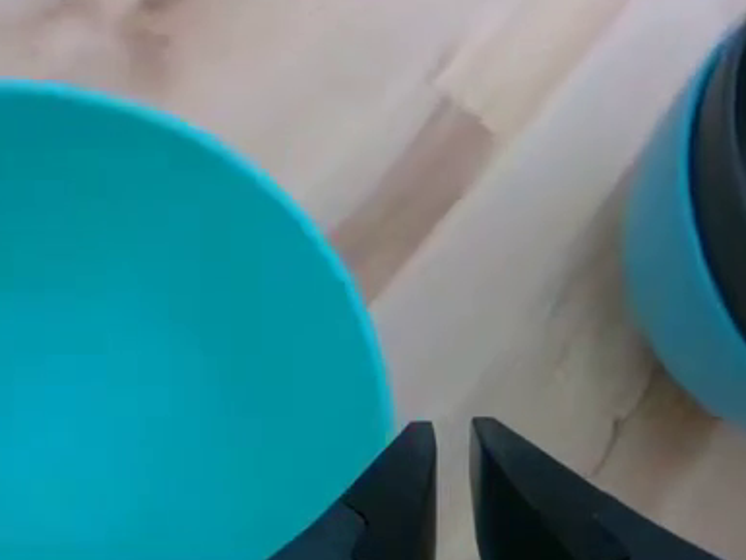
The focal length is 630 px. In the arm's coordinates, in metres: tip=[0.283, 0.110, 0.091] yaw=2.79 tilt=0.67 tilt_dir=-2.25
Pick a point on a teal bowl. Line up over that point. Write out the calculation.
Teal bowl: pixel (78, 392)
Going straight down, the gripper lands at: (350, 479)
Offset right in the image ≈ -0.081 m
Offset up in the image ≈ 0.023 m
Image right, in the arm's axes = (cos(yaw), sin(yaw)) = (cos(2.79), sin(2.79)) = (-0.939, 0.344)
Image up, in the arm's axes = (-sin(yaw), cos(yaw)) = (-0.344, -0.939)
Move = offset right × image right + offset up × image up = -0.081 × (-0.939, 0.344) + 0.023 × (-0.344, -0.939) = (0.068, -0.049) m
Goal = tip + move = (0.283, 0.110) + (0.068, -0.049) = (0.351, 0.061) m
Distance to move = √(0.068² + (-0.049)²) = 0.084 m
Lined up to begin with (within 0.02 m)? 0.084 ≥ 0.02, so no
